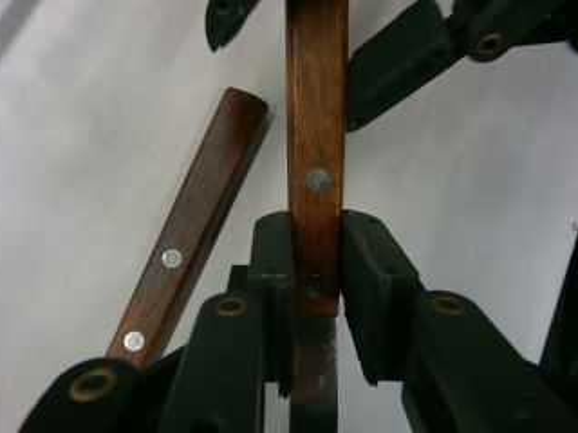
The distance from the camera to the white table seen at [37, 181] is 12.6 centimetres.
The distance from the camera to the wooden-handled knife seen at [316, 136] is 8.7 centimetres.
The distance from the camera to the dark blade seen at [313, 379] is 9.0 centimetres.
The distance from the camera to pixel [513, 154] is 15.7 centimetres.
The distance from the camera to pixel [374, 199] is 14.4 centimetres.
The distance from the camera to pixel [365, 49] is 11.4 centimetres.
